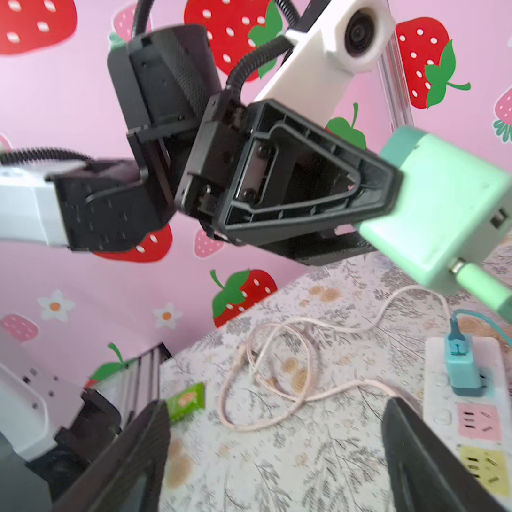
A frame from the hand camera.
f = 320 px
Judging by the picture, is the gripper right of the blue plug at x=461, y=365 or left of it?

Left

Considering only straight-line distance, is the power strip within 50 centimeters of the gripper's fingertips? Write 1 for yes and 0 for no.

1

